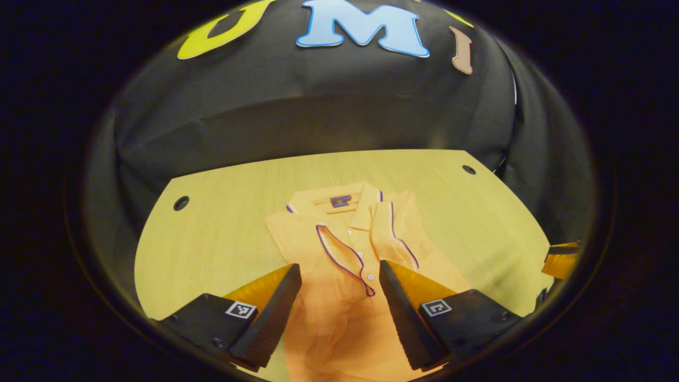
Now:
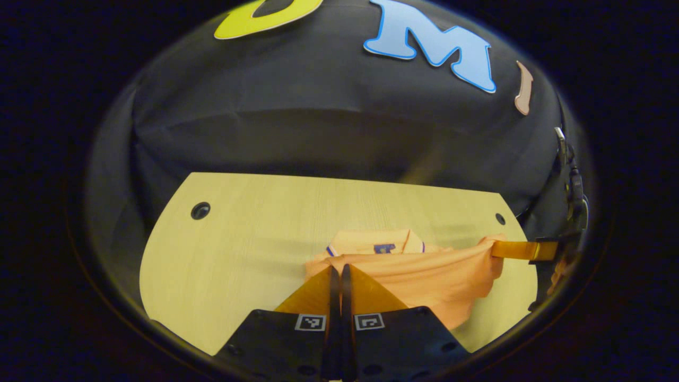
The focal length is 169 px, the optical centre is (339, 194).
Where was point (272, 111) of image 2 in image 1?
[231, 108]
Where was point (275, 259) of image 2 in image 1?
[242, 227]
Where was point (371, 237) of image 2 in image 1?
[326, 192]
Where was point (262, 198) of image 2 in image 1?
[232, 184]
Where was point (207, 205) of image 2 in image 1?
[186, 198]
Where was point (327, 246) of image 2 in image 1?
[286, 205]
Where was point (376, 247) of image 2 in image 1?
[333, 200]
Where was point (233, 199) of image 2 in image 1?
[207, 189]
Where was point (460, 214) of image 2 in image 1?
[424, 171]
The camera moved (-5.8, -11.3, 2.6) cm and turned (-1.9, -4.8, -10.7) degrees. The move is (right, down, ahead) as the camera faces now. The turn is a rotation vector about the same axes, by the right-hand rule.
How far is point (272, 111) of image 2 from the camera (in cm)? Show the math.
Match in image 1: (231, 108)
Lens distortion: too large to triangulate
Depth by eye ≈ 34.5 cm
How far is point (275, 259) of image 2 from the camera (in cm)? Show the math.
Match in image 1: (242, 227)
Lens distortion: too large to triangulate
Depth by eye ≈ 29.3 cm
